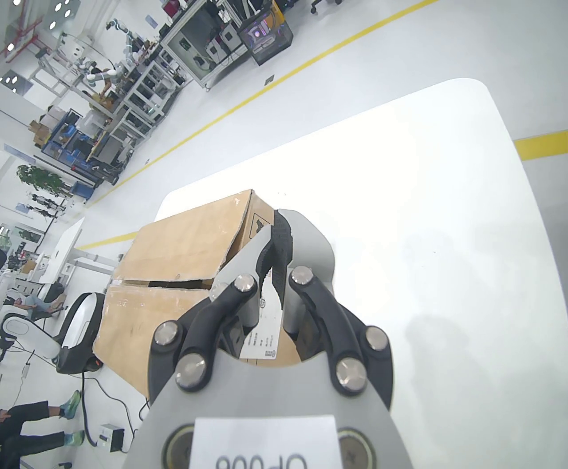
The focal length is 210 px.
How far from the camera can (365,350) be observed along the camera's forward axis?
2.60 inches

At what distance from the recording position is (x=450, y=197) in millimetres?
261

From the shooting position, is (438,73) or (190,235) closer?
(190,235)

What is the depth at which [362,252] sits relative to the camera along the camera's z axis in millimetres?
296

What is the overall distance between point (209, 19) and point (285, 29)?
1.375 metres

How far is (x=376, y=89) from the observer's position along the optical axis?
128.1 centimetres

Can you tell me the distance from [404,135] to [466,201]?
0.150 metres

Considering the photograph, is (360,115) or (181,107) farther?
(181,107)

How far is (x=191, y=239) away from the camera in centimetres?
28.1

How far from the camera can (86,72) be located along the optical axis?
3.821m

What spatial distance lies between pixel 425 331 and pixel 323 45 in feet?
8.117

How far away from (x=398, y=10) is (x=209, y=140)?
6.902 feet

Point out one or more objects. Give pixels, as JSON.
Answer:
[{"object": "white label", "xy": [266, 329]}]

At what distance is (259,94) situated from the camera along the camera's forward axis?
7.306 ft

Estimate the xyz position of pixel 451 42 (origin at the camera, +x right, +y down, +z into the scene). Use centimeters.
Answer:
(101.6, -105.3, 108.3)

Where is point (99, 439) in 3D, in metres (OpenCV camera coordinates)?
(-1.179, 1.437, 1.252)

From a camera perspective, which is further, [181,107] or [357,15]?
[181,107]

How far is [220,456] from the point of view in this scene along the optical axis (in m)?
0.044
